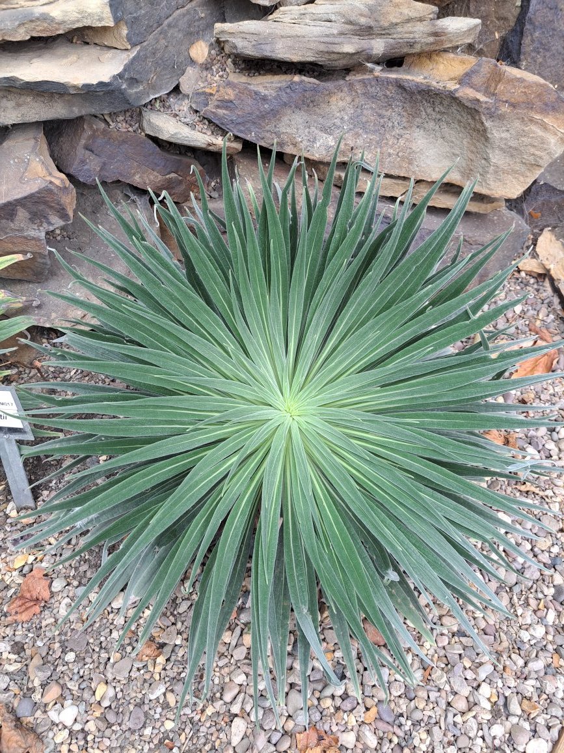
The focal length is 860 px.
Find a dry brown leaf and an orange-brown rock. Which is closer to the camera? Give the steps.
Dry brown leaf: pixel (29, 596), depth ≈ 117.6 cm
Orange-brown rock: pixel (120, 158), depth ≈ 139.7 cm
Depths: 117.6 < 139.7
Closer to the camera: dry brown leaf
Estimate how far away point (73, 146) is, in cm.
137.1
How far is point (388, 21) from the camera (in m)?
1.312
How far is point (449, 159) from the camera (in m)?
1.395
